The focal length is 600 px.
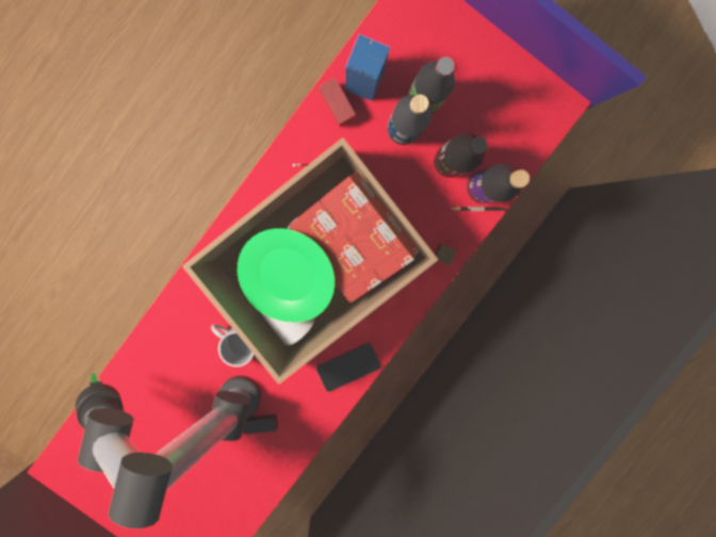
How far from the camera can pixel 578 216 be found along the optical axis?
185.4 cm

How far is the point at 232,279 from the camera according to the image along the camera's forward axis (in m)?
1.385

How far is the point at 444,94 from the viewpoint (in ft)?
3.831

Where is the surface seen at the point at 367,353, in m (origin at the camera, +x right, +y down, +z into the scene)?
(0.021, 0.198, 1.401)

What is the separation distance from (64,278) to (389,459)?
1.306 meters

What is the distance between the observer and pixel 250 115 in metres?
2.095

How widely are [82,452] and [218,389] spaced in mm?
444

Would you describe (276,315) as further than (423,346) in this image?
No

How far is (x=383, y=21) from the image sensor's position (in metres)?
1.346

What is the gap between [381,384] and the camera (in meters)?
2.185

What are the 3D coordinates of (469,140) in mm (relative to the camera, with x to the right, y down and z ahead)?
(212, -245, 1143)

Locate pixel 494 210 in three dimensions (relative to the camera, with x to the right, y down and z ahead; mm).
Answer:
(314, -133, 1379)

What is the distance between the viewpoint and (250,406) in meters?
1.378

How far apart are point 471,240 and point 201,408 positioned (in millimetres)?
748

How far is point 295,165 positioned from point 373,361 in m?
0.489

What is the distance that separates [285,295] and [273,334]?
175 mm

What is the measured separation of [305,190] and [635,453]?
1670 mm

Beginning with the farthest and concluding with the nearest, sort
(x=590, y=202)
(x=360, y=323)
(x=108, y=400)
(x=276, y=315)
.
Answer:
(x=590, y=202)
(x=360, y=323)
(x=276, y=315)
(x=108, y=400)

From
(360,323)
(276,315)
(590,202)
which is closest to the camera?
(276,315)

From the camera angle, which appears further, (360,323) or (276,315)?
(360,323)

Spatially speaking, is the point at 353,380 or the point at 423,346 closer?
the point at 353,380

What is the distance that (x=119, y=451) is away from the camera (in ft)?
3.047

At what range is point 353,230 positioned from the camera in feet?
3.881
